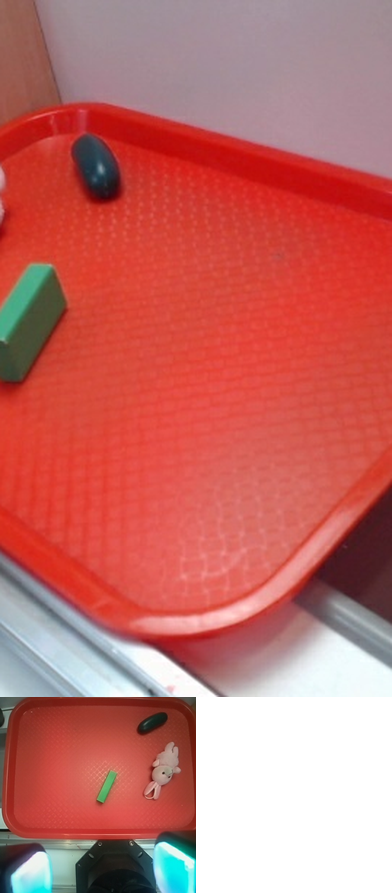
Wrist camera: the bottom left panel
Query: Ignore everything else; how wide is the plastic pickle at pixel column 152, row 723? No need to be exact.
Result: 3 cm
